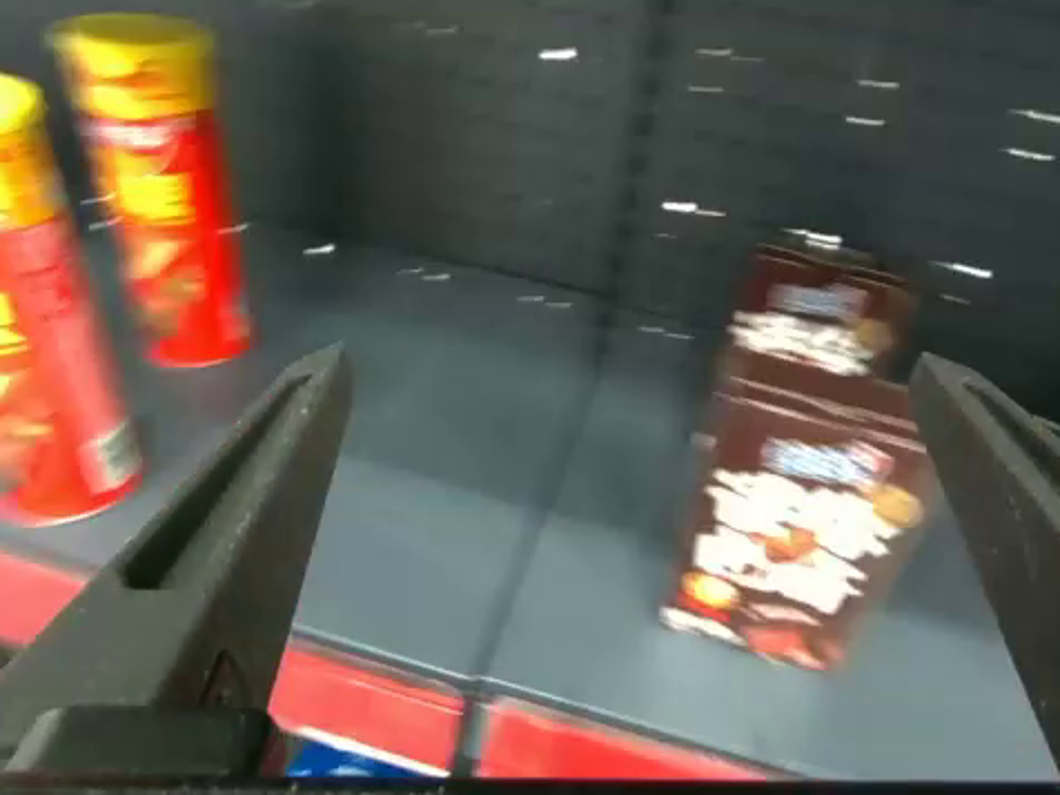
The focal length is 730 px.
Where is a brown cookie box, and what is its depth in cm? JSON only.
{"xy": [782, 580], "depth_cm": 33.7}
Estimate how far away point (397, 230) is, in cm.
62.1
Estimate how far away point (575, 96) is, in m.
0.531
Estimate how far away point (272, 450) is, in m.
0.096
